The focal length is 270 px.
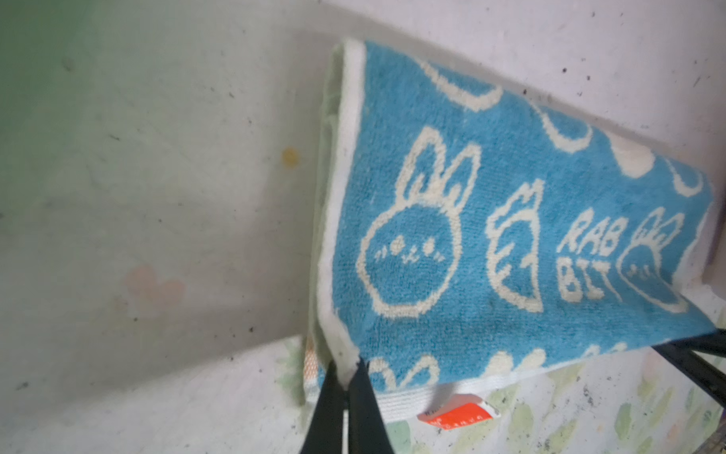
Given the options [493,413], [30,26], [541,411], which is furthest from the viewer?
[541,411]

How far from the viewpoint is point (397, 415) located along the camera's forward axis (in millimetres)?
126

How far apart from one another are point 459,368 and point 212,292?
10.1 centimetres

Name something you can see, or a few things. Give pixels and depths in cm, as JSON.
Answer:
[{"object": "folded blue towel", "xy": [512, 240], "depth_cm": 12.7}]

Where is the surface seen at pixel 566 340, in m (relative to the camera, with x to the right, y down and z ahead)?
(0.099, 0.052, 0.138)

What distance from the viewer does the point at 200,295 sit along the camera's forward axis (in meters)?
0.089

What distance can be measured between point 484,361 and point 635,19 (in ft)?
0.658

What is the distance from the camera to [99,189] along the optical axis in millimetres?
72

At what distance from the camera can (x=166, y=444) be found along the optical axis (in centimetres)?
9.4

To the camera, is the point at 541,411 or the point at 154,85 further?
the point at 541,411

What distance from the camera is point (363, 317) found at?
9.8 centimetres

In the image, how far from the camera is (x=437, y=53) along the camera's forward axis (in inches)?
4.29

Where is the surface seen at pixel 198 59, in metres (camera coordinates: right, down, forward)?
(-0.049, -0.046, 0.076)

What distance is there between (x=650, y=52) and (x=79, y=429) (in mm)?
324

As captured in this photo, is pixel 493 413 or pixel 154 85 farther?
pixel 493 413

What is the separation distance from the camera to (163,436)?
93 mm

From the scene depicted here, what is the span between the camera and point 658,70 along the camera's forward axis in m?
0.182
